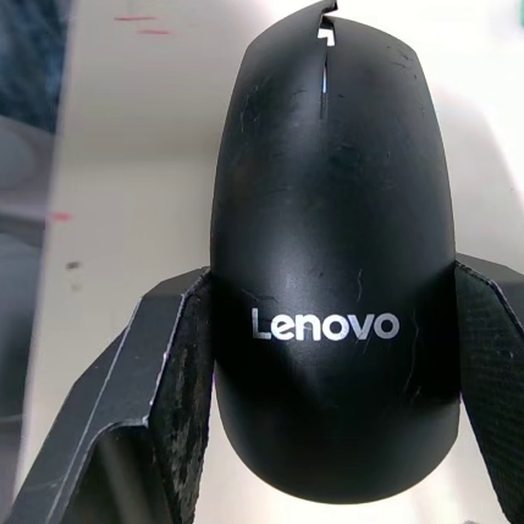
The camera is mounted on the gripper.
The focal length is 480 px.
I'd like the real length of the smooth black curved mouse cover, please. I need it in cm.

10.6 centimeters

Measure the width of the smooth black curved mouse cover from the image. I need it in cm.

4.7 centimeters

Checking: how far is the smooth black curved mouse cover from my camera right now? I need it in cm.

7.9 centimeters

